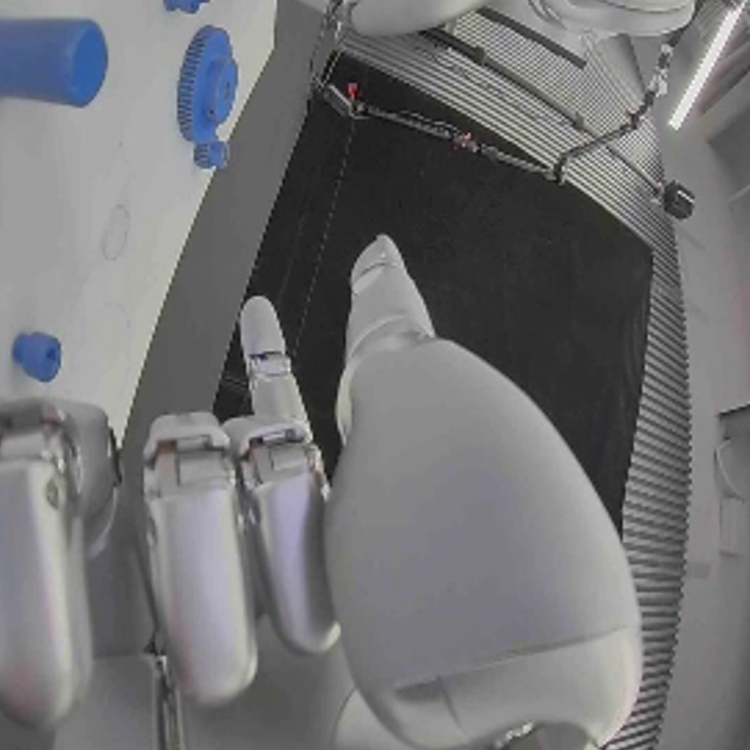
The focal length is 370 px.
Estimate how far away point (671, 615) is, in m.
1.222
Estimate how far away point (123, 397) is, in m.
0.210
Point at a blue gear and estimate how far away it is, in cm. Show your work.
Pixel: (208, 78)
Edges: (196, 142), (219, 28)
Apparent size = sqrt((219 - 196)^2 + (142 - 28)^2) = 116 px
True size: about 5.9 cm
Depth = focal length * true size / apparent size = 370 * 5.9 / 116 = 18.8 cm
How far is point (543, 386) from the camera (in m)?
1.054
